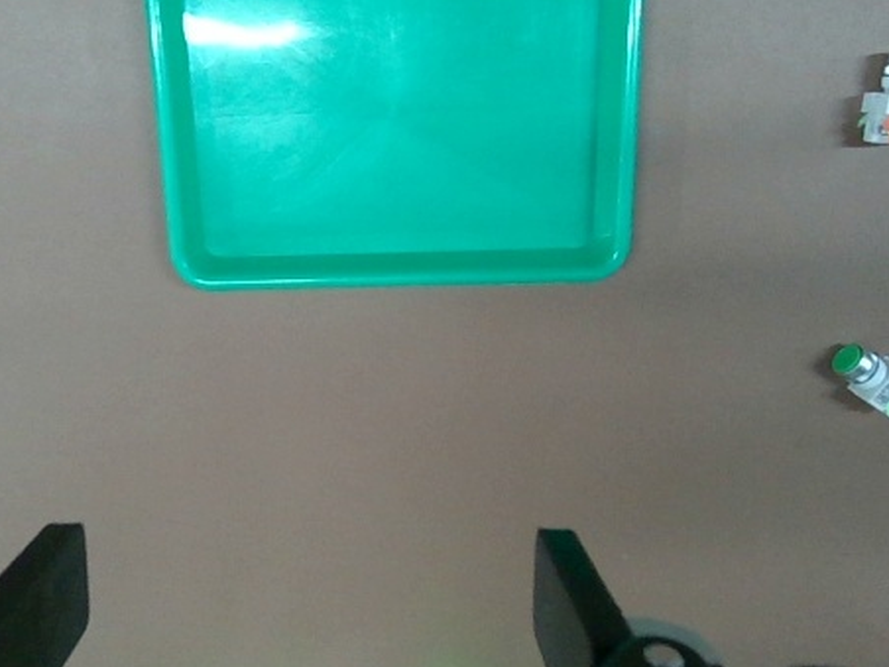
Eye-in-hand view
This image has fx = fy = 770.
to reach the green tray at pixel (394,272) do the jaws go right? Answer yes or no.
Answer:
Yes
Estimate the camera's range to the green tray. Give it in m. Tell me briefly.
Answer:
0.567 m, roughly.
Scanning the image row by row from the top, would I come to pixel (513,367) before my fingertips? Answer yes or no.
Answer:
Yes.
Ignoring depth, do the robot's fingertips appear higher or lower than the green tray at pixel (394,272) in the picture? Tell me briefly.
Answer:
In the picture, the robot's fingertips appear lower than the green tray at pixel (394,272).
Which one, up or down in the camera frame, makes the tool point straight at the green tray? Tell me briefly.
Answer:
I'd say up.
